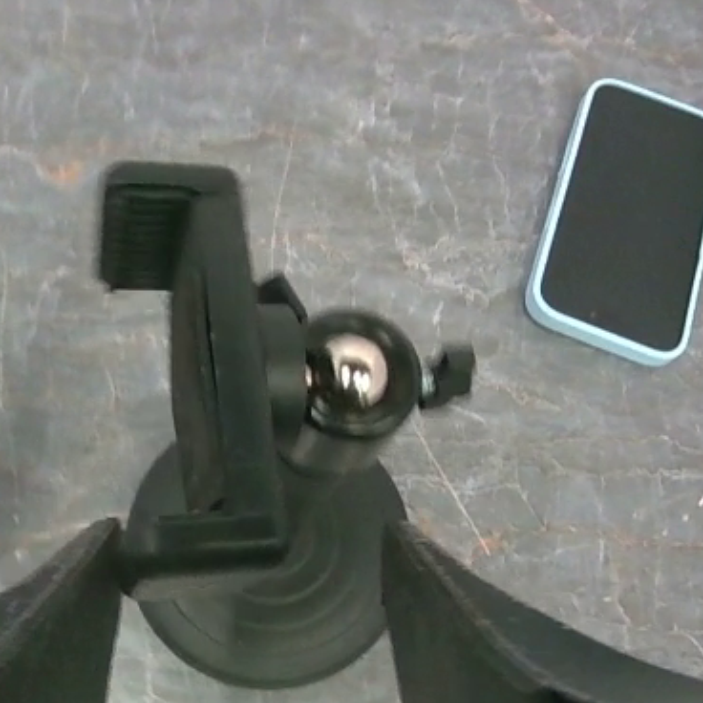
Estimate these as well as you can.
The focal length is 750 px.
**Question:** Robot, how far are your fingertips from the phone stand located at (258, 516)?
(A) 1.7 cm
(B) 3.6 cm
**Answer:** (B)

